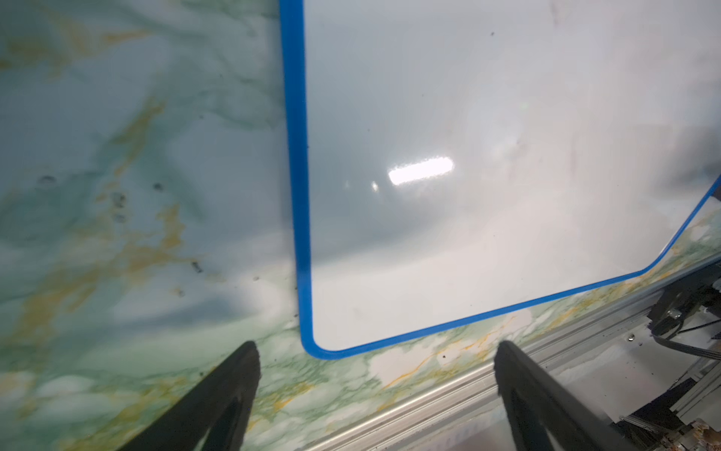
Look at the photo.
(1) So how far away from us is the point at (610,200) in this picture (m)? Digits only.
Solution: 0.159
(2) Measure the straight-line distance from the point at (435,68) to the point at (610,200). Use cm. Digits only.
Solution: 15.4
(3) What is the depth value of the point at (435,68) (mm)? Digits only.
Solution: 85
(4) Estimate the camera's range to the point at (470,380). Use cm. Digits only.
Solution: 21.8
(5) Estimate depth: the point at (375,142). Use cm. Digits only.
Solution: 9.0
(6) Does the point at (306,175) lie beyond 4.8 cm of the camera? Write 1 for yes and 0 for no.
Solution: 1
